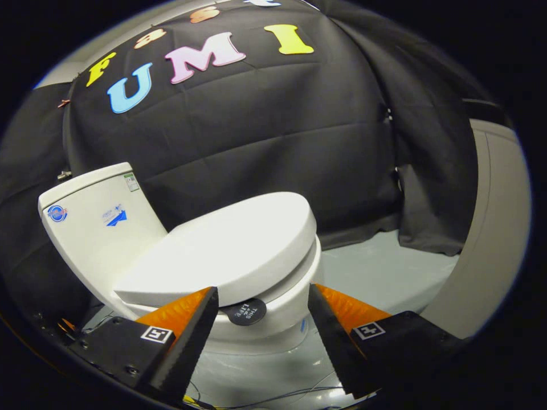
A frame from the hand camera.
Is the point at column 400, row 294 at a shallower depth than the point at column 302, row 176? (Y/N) Y.
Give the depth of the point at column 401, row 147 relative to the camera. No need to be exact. ~64 cm.
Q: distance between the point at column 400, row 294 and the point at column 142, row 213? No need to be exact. ~81 cm.
